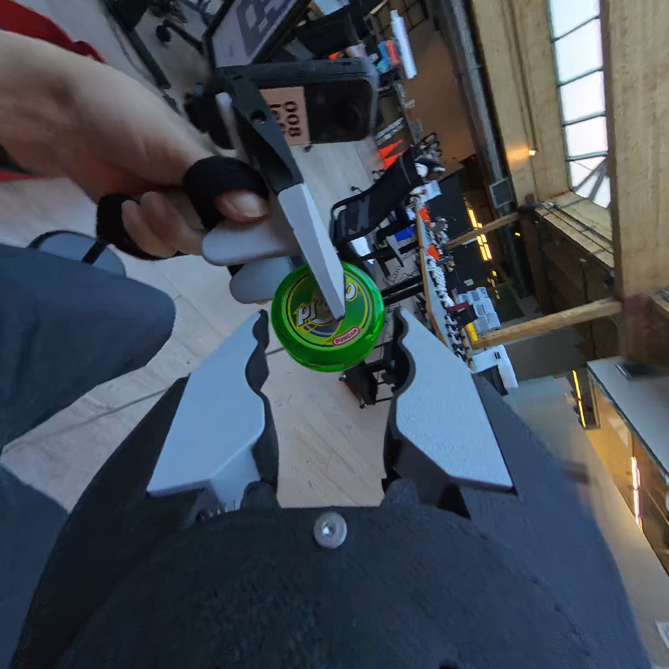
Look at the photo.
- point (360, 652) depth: 3.8 cm
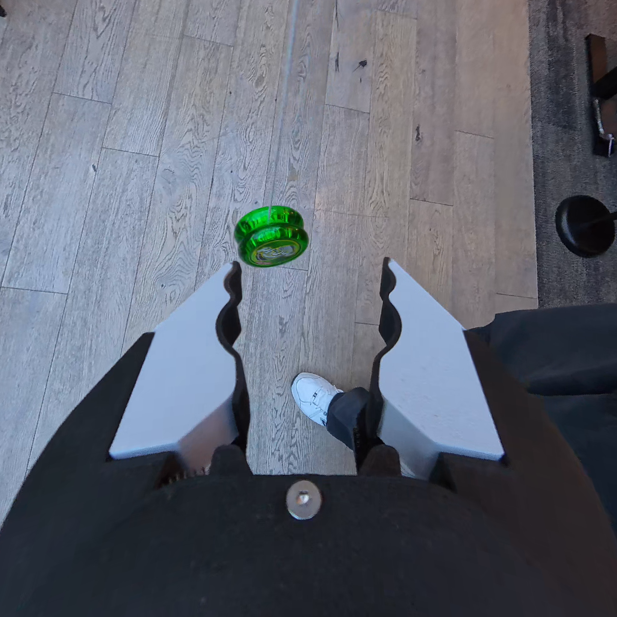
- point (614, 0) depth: 127.8 cm
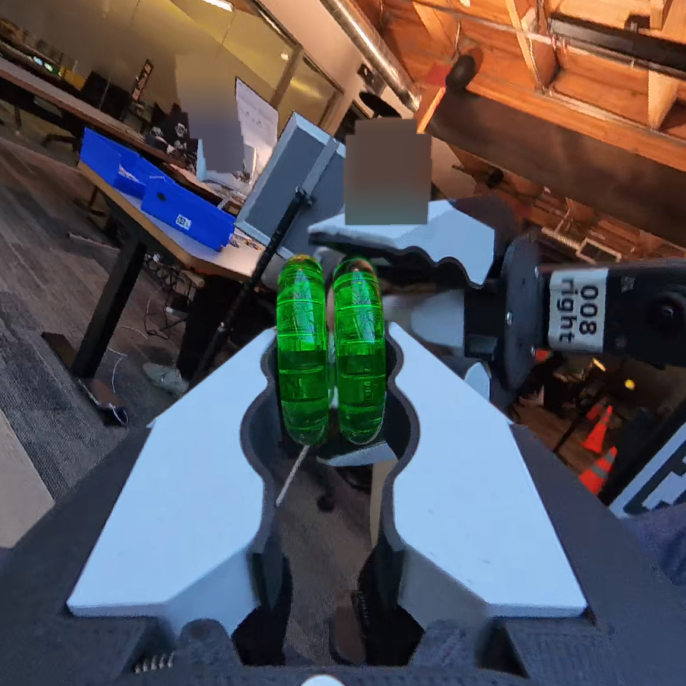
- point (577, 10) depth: 432.7 cm
